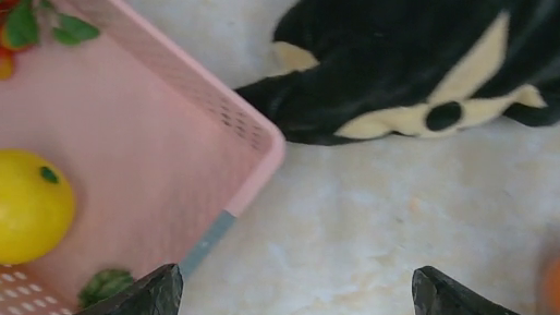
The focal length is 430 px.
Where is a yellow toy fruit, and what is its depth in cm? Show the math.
Position in the image: (8, 201)
Endpoints: (8, 149), (8, 264)
Size in pixels = 264 - 149 = 115 px
Actual size ≈ 7.9 cm
Depth = focal length × actual size / size in pixels = 430 × 7.9 / 115 = 29.5 cm
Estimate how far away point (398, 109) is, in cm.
31.8
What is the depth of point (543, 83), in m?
0.312
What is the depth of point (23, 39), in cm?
33.4
